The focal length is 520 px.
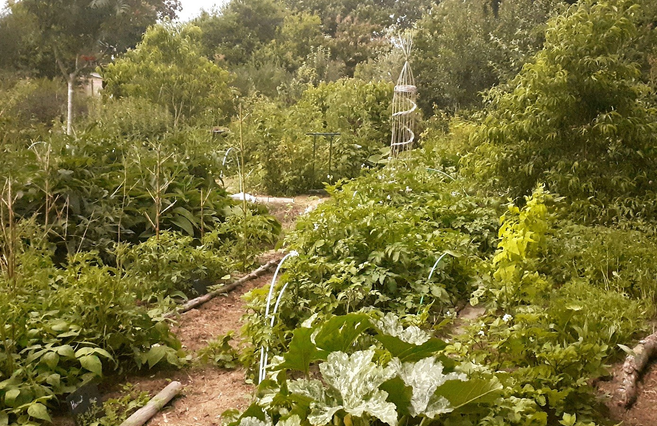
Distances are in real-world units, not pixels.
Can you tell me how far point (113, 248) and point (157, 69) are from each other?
6928 millimetres

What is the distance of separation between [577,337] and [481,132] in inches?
115

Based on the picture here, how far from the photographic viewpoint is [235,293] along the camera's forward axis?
4.10 m

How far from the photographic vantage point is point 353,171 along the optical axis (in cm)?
897

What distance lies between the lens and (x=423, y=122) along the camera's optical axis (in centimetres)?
1093

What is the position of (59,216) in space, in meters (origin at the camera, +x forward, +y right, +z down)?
(3.66, -1.87, 0.03)

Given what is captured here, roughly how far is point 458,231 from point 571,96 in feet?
5.42

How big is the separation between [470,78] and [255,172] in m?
5.97

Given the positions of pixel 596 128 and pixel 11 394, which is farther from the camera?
pixel 596 128

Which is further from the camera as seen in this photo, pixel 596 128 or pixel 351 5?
pixel 351 5

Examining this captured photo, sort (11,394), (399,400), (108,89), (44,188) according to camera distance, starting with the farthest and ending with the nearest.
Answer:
1. (108,89)
2. (44,188)
3. (11,394)
4. (399,400)

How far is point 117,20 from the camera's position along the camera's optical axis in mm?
8034

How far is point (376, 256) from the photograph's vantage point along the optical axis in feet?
11.1

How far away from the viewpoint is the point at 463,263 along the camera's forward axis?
12.1 ft

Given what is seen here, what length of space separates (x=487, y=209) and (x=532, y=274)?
157 cm

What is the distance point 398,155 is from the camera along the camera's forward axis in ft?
27.3

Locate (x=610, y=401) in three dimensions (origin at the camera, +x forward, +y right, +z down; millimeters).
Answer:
(2427, 1318, 880)

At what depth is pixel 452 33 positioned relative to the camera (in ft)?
38.7

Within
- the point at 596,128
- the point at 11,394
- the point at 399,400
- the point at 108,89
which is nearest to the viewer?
the point at 399,400

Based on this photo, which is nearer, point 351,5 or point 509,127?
point 509,127

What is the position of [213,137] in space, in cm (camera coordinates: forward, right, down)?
(789, -172, -112)

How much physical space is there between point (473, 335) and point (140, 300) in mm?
2271

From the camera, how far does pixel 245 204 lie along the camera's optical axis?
4810 mm
